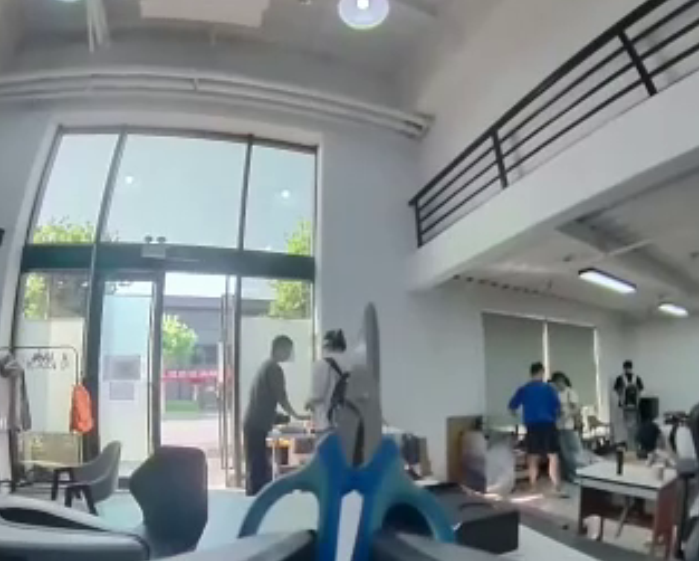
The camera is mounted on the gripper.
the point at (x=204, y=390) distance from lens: 3.51 metres
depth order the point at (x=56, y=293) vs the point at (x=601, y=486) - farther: The point at (x=56, y=293)
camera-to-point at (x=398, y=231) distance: 4.62 metres
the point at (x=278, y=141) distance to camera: 4.78 metres
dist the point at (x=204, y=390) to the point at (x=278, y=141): 3.47 metres
